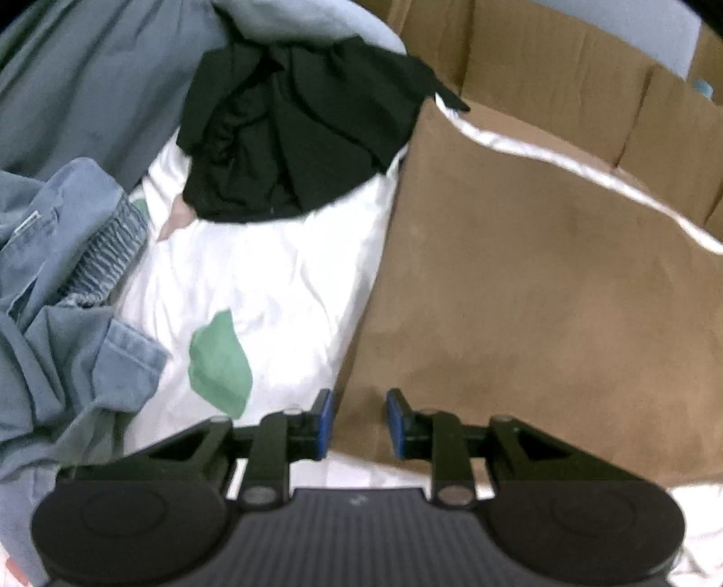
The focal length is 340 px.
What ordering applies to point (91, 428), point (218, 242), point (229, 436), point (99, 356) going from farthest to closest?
point (218, 242) → point (99, 356) → point (91, 428) → point (229, 436)

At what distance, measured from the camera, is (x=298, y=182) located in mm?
252

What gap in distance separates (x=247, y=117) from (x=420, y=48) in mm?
376

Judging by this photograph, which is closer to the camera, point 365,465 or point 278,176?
point 365,465

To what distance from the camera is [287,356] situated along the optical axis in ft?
0.67

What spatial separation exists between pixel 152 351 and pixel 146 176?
22.3cm

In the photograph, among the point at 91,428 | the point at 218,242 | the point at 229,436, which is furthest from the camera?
the point at 218,242

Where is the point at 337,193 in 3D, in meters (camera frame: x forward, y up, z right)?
(0.264, 0.101, -0.014)

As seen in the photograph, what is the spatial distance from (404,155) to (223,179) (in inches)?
6.45

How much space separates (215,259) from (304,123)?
140 mm

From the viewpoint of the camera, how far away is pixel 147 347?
8.01 inches

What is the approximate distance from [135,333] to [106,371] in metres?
0.04

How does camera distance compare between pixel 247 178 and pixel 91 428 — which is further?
pixel 247 178

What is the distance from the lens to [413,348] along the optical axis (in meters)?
0.21

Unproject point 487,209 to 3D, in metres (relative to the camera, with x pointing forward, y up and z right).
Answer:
(0.274, 0.096, 0.119)

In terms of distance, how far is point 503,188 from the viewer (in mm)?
296

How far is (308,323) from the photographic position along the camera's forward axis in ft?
0.70

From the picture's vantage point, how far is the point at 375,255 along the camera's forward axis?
0.806ft

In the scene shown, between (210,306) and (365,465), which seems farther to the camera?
(210,306)

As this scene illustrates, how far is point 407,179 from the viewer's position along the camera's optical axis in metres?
0.27

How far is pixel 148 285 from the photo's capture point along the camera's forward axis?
0.24m

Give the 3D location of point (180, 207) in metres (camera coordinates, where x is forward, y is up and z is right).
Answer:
(0.283, 0.105, -0.168)

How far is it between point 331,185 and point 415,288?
0.11 meters
